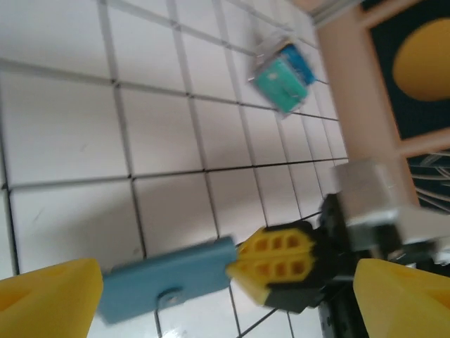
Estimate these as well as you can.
Prompt: How far away does the teal credit card sit from the point where this was shot? Answer in a sentence.
Response: It's roughly 463 mm from the lens.

Prompt: Jaw opening for the teal credit card? Tell me briefly.
Response: Probably around 61 mm.

